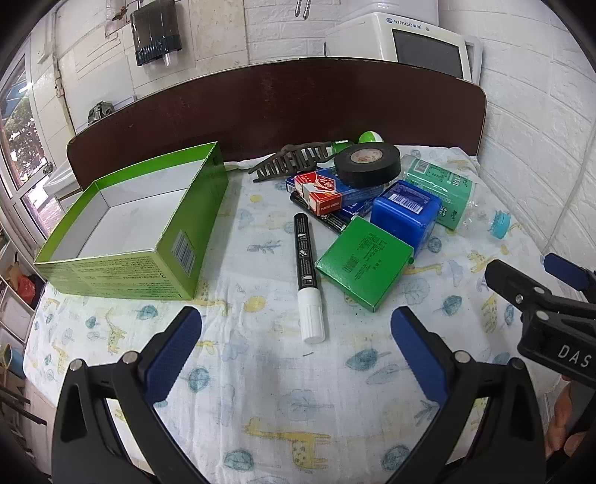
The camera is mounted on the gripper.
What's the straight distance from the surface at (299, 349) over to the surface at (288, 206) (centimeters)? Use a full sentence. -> A string stretched from the surface at (299, 349) to the surface at (288, 206) would measure 16.2 cm.
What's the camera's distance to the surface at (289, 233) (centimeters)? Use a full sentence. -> In camera coordinates, the surface at (289, 233) has a depth of 22.7 cm.
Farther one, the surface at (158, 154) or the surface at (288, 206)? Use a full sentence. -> In terms of distance to the camera, between the surface at (158, 154) and the surface at (288, 206) the larger belongs to the surface at (158, 154).
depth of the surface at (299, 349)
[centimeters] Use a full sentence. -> The surface at (299, 349) appears at a camera distance of 14.7 cm.
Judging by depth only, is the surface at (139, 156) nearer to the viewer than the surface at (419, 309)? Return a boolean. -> False
